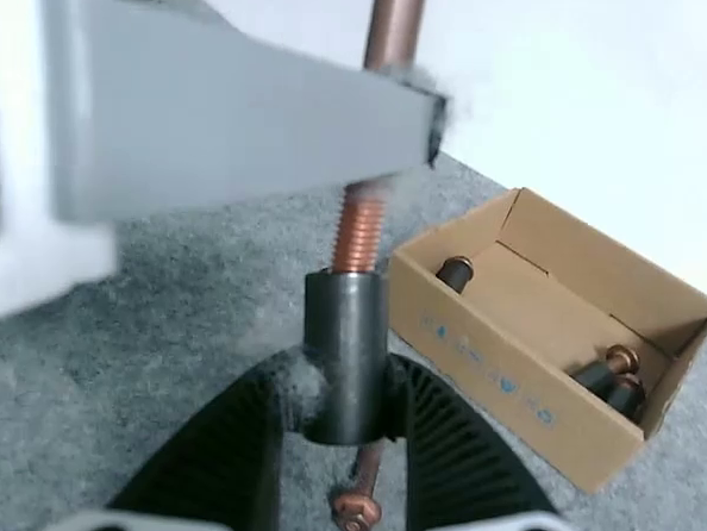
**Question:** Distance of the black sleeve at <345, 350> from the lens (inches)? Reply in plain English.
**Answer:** The distance between the lens and the black sleeve at <345, 350> is 4.4 inches.

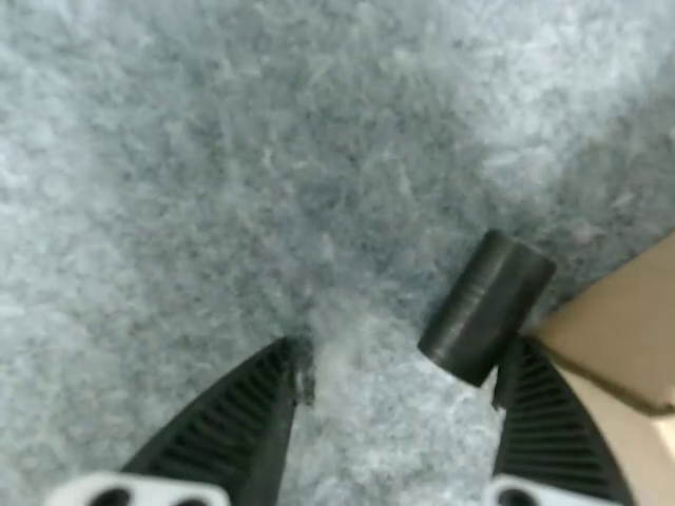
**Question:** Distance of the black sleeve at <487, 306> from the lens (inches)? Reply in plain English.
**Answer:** The distance between the lens and the black sleeve at <487, 306> is 4.3 inches.

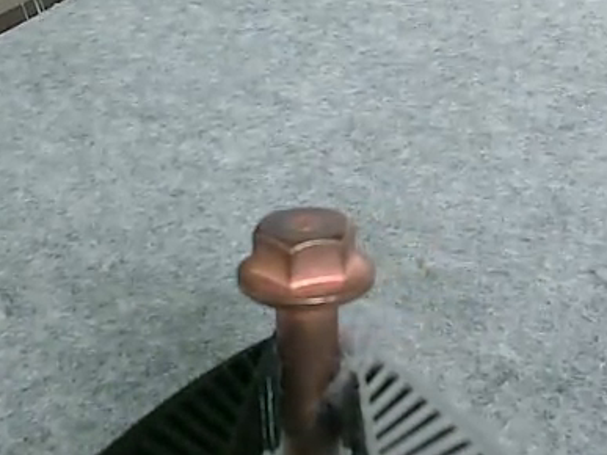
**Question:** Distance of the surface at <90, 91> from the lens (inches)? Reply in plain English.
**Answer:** The distance between the lens and the surface at <90, 91> is 16.2 inches.

